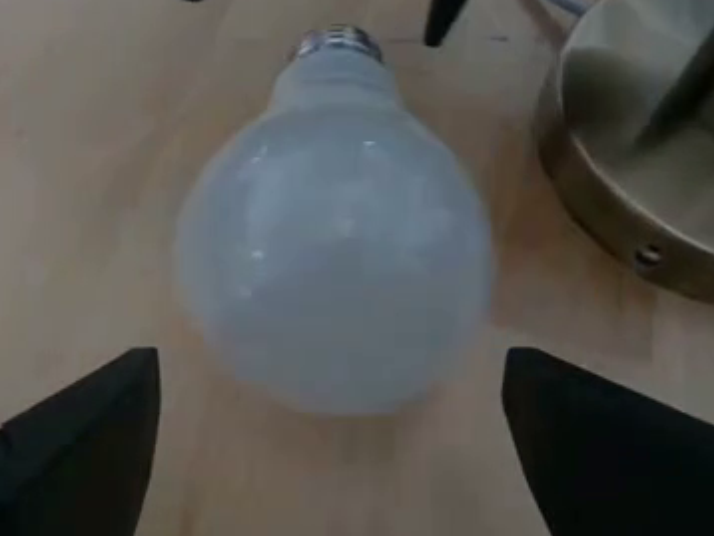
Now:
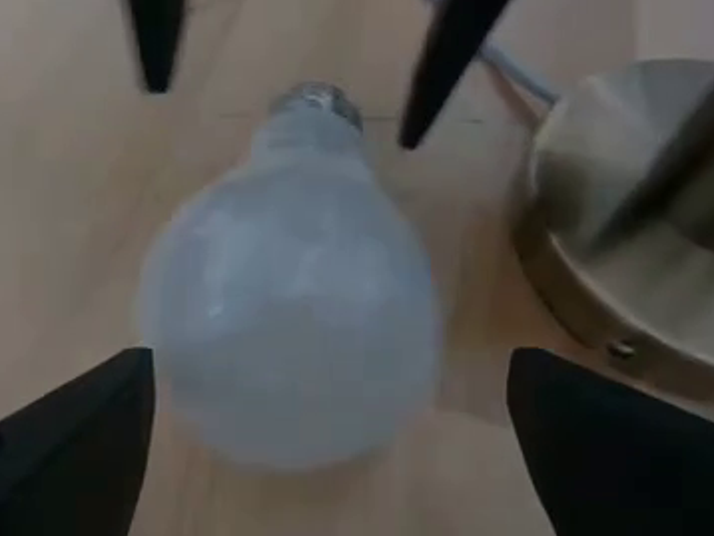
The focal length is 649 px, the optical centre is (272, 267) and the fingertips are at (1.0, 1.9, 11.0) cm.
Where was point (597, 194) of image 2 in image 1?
[626, 102]
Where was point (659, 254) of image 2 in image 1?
[691, 158]
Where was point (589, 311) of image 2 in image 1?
[617, 218]
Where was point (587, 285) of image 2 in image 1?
[615, 193]
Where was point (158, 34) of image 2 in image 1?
out of view
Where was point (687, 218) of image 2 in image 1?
out of view
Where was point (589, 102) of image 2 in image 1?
[618, 11]
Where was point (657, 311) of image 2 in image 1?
[689, 216]
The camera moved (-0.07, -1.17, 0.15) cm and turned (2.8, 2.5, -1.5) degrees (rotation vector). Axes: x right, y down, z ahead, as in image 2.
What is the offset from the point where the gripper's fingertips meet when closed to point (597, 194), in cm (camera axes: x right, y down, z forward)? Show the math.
Match in image 1: (626, 102)
Lens distortion: small
With the camera's turn undone = (626, 102) rotated by (-2.8, -2.5, 1.5) degrees = (590, 147)
Shift in y = 147 − 194 = -47 px
Pixels from centre = 147 − 267 = -120 px
Depth = (focal length × move down − pixels from centre × move ahead) / shift = (649 × (-1.17) − (-120) × 0.15) / (-47) = (-759.33 − (-18)) / (-47) = -741.33 / (-47) = 15.8 cm
Right of the camera = (x − centre x) × depth / focal length = (597 − 272) × 15.8 / 649 = 7.9 cm
Down from the camera = (y − centre y) × depth / focal length = (194 − 267) × 15.8 / 649 = -1.8 cm
Offset = (right, down, depth) − fingertips = (7.9, -1.8, 15.8) − (1.0, 1.9, 11.0) = (6.9, -3.7, 4.8) cm
Would closing now pinch that exact spot? no
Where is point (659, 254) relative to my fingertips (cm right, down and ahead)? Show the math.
Match in image 1: (691, 158)
Lens distortion: small
With the camera's turn undone = (691, 158) rotated by (-2.8, -2.5, 1.5) degrees = (652, 203)
Shift in y = 203 − 254 = -51 px
Pixels from centre = 203 − 267 = -64 px
Depth = (focal length × move down − pixels from centre × move ahead) / shift = (649 × (-1.17) − (-64) × 0.15) / (-51) = (-759.33 − (-9.6)) / (-51) = -749.73 / (-51) = 14.7 cm
Right of the camera = (x − centre x) × depth / focal length = (659 − 272) × 14.7 / 649 = 8.8 cm
Down from the camera = (y − centre y) × depth / focal length = (254 − 267) × 14.7 / 649 = -0.3 cm
Offset = (right, down, depth) − fingertips = (8.8, -0.3, 14.7) − (1.0, 1.9, 11.0) = (7.8, -2.2, 3.7) cm
Would closing now pinch that exact spot? no
